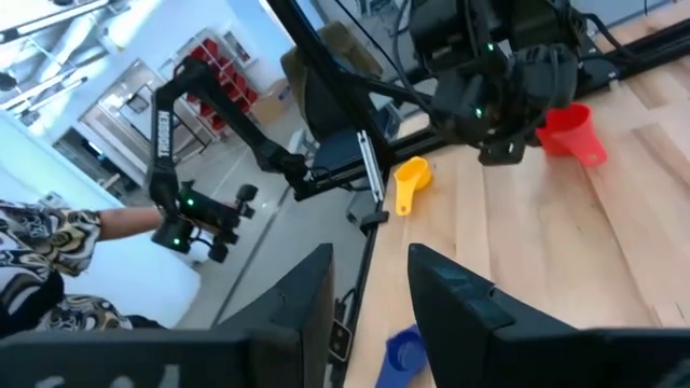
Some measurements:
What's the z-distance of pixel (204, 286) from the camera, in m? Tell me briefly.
2.85 m.

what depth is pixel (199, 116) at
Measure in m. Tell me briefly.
I'd say 6.27 m.

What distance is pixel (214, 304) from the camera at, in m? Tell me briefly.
Approximately 2.54 m.

